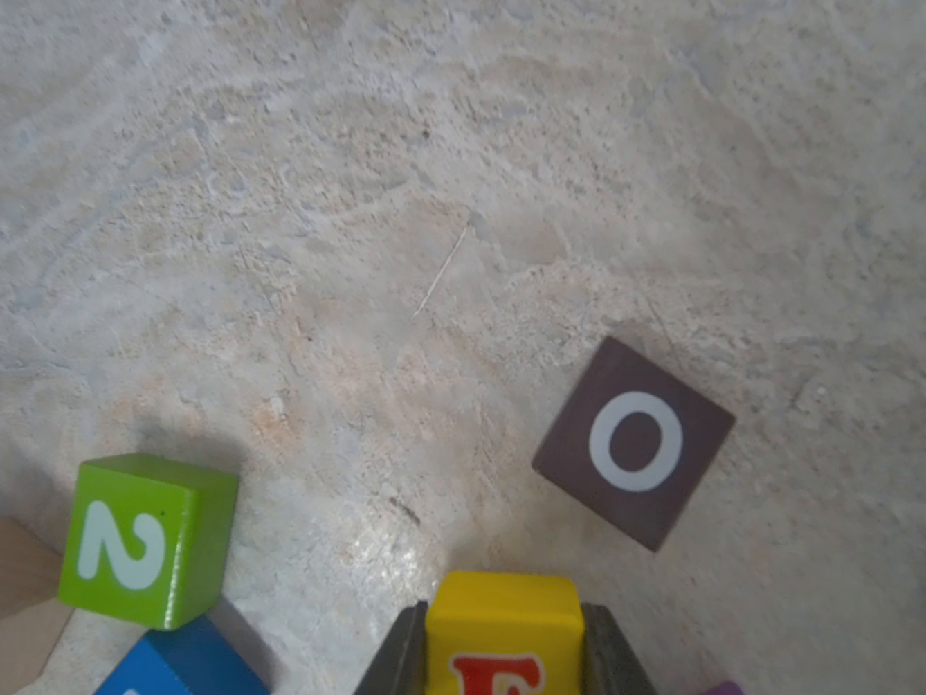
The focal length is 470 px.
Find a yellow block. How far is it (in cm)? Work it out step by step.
Pixel: (502, 621)
Endpoints: (428, 662), (581, 663)
Size in pixels = √((581 − 428)² + (663 − 662)²) = 153 px
Physical size ≈ 2.6 cm
Depth = focal length × physical size / size in pixels = 470 × 2.6 / 153 = 8.0 cm
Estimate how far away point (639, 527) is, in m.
0.093
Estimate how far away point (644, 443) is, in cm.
9.3
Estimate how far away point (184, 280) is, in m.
0.120
